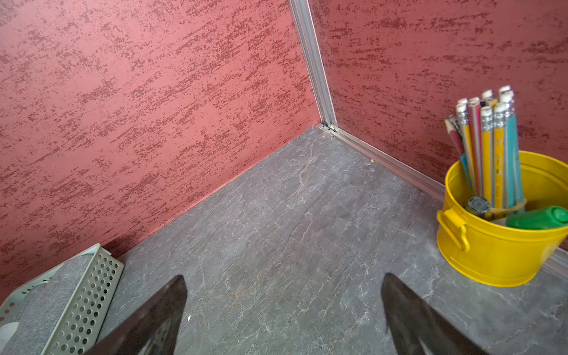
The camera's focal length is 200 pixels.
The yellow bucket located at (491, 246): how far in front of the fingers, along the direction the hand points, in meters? 0.079 meters.
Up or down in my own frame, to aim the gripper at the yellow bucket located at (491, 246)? Down.
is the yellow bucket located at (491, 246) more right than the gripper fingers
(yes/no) yes
